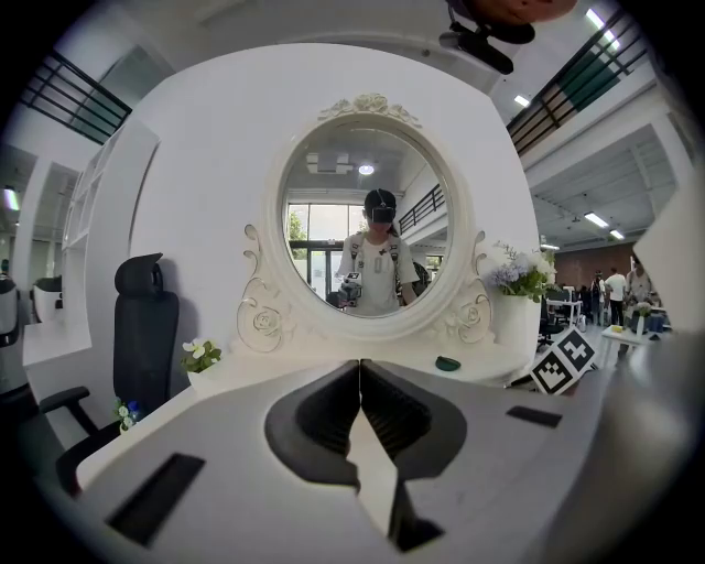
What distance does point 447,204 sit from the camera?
0.41m

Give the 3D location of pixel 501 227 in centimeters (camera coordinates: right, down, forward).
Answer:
(45.4, -16.6, 40.4)

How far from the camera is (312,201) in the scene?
39.2 cm

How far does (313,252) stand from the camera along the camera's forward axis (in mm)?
390

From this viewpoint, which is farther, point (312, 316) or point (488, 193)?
point (488, 193)

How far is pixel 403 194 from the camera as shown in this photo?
0.41 meters

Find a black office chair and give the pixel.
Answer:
(143,329)

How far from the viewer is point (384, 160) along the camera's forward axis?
40.9cm

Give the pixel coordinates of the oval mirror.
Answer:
(369,215)

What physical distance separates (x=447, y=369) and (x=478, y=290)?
0.23 metres

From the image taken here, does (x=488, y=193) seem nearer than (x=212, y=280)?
No

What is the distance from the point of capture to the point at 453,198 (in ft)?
1.30

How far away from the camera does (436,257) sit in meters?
0.41

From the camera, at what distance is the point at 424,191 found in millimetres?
413

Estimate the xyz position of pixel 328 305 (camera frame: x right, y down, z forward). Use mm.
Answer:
(-62, 58, 383)

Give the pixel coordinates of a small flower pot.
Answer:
[199, 364]

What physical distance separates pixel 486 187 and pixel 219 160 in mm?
801

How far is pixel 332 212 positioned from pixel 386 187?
16.1cm

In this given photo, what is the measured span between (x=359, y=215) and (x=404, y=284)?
0.21 metres
